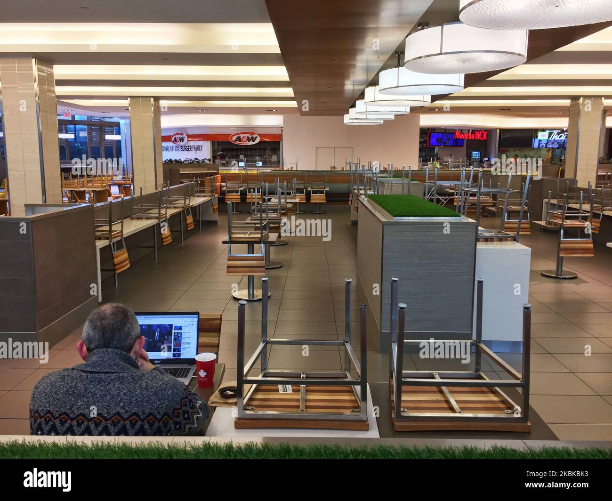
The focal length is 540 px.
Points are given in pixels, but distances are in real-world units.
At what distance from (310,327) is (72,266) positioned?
2.25m

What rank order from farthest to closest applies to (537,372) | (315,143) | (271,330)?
(315,143)
(271,330)
(537,372)

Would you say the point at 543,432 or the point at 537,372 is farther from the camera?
the point at 537,372

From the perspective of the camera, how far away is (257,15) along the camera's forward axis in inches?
238

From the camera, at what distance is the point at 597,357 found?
14.0ft

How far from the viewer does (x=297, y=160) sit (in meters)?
19.5

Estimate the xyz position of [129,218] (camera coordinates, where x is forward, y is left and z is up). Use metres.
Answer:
(8.27, 2.69, 0.48)

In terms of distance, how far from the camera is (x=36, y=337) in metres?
4.28

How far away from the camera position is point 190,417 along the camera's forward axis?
5.60 ft

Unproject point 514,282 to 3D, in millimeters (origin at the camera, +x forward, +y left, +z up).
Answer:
(4277, -1641, -254)

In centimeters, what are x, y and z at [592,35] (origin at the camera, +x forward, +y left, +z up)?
(734, -388, 291)

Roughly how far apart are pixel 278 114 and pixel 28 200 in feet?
44.7

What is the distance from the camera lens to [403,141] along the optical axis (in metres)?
19.9

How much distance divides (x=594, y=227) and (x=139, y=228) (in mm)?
6346

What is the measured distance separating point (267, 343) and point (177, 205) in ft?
26.6

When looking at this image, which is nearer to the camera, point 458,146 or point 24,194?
point 24,194

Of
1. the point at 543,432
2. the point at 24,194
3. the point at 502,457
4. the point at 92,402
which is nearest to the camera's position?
the point at 502,457

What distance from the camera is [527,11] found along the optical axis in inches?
82.8

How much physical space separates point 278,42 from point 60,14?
8.22ft

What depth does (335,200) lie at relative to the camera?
15773 mm

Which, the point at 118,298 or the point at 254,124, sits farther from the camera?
the point at 254,124

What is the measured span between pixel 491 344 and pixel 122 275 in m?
4.94

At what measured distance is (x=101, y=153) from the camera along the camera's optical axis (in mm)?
22578
